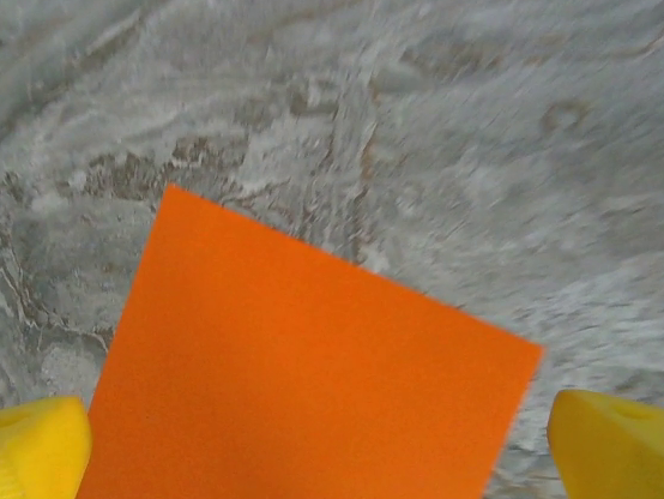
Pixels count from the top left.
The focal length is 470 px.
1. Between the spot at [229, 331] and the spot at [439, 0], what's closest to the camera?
spot at [439, 0]
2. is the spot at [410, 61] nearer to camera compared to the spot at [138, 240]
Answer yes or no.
Yes
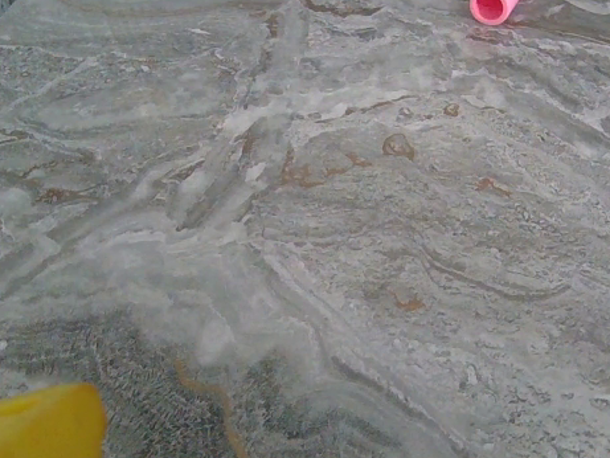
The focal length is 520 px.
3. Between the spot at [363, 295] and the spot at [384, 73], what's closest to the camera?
spot at [363, 295]
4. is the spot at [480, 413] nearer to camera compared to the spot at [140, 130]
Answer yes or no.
Yes
